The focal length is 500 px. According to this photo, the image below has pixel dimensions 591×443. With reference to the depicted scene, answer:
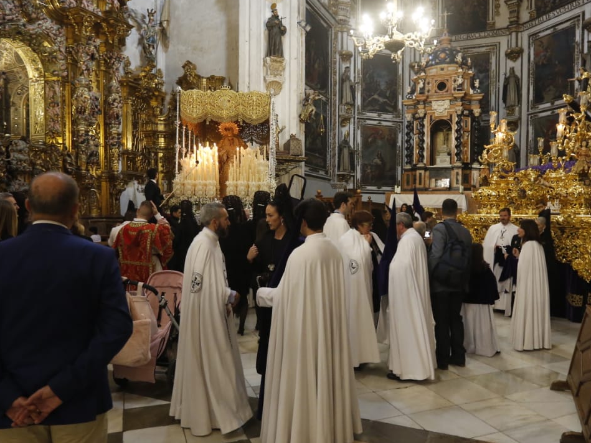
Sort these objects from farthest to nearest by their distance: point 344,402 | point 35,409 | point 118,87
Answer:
point 118,87 > point 344,402 > point 35,409

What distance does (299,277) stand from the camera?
126 inches

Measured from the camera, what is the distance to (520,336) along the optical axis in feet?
19.8

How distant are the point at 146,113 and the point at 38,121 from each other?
342cm

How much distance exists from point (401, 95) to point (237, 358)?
19.5m

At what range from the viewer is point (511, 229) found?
794cm

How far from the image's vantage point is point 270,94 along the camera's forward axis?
13829mm

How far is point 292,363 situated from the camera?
3.24 metres

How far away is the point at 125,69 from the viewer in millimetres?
13187

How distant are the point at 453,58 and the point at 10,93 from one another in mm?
14561

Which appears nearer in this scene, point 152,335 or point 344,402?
point 344,402

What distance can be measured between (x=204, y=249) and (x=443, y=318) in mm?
2936

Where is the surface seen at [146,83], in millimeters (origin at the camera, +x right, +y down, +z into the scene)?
(-3936, -3652, 13701)

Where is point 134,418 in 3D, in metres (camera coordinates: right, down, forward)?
(-1.31, 1.62, 4.11)

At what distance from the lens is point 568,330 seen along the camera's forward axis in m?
7.19

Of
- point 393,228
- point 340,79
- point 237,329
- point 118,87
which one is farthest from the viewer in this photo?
point 340,79

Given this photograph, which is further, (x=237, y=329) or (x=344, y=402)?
(x=237, y=329)

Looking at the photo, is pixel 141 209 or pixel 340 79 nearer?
pixel 141 209

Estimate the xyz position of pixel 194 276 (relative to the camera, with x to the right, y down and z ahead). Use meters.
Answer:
(-0.74, 0.41, 3.73)

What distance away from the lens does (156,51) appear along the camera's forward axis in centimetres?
1510

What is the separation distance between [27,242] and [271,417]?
2047 mm

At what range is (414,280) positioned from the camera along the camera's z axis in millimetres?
4964

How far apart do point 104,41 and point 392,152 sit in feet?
41.7
